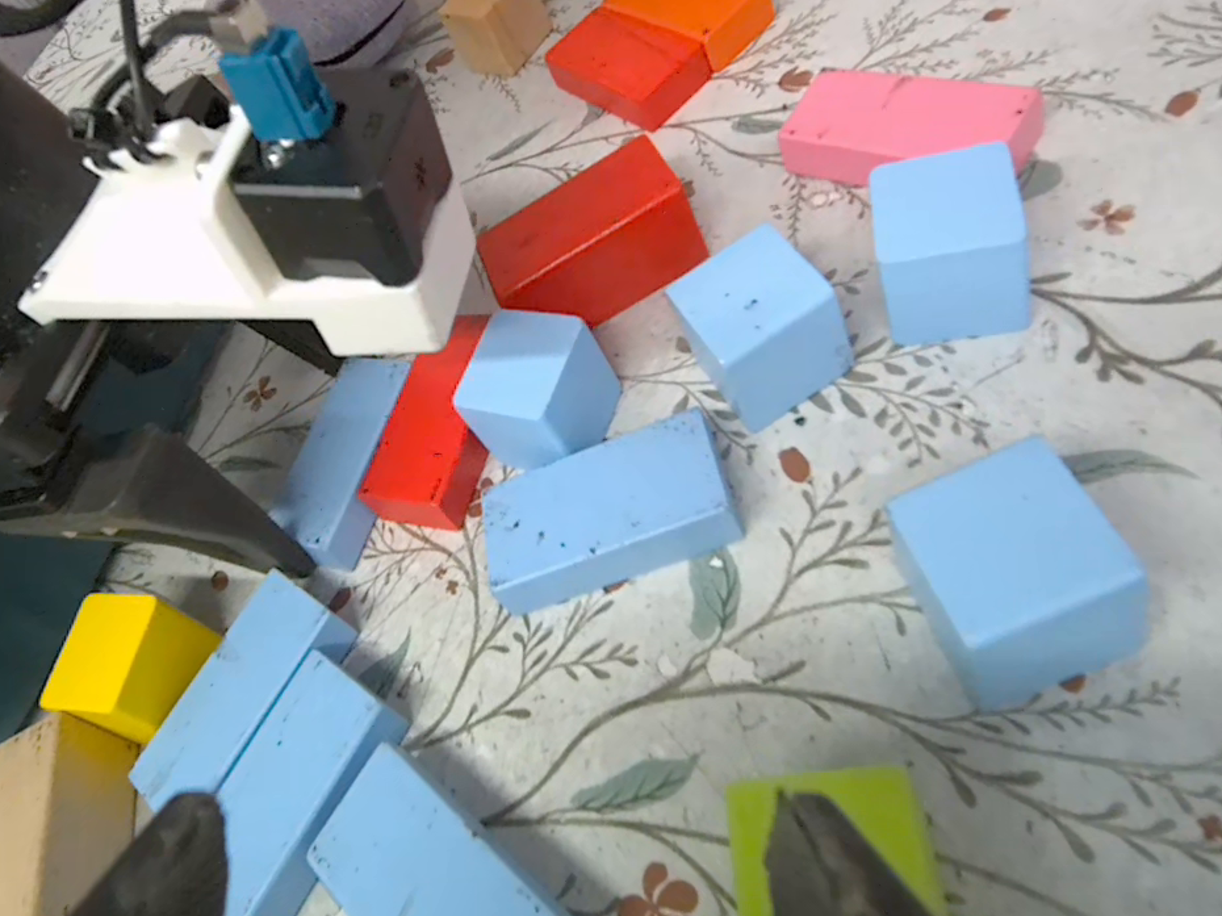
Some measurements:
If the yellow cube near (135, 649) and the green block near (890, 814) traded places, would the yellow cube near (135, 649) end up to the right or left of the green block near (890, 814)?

right

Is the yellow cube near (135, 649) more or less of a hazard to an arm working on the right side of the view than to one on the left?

less

